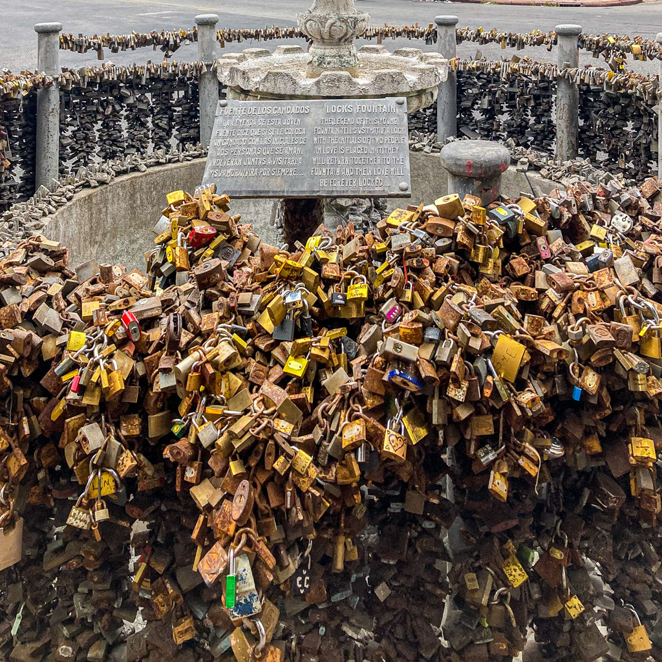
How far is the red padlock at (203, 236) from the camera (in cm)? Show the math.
Edge pixels: (187, 236), (215, 236)
True size ≈ 11.3 cm
Apparent size = 215 - 187 = 28 px
Focal length ≈ 740 px
Depth = focal length * true size / apparent size = 740 * 11.3 / 28 = 298.6 cm
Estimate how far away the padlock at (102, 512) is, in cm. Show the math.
Edge pixels: (101, 499), (101, 521)
True size ≈ 7.0 cm
Apparent size = 521 - 499 = 22 px
Depth = focal length * true size / apparent size = 740 * 7.0 / 22 = 235.5 cm
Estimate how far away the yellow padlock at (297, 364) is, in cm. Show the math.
Edge pixels: (301, 355), (292, 376)
True size ≈ 7.3 cm
Apparent size = sqrt((301 - 292)^2 + (376 - 355)^2) = 23 px
Depth = focal length * true size / apparent size = 740 * 7.3 / 23 = 234.9 cm
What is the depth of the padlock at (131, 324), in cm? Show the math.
Edge pixels: (124, 310), (138, 340)
True size ≈ 10.8 cm
Apparent size = sqrt((138 - 124)^2 + (340 - 310)^2) = 33 px
Depth = focal length * true size / apparent size = 740 * 10.8 / 33 = 242.2 cm
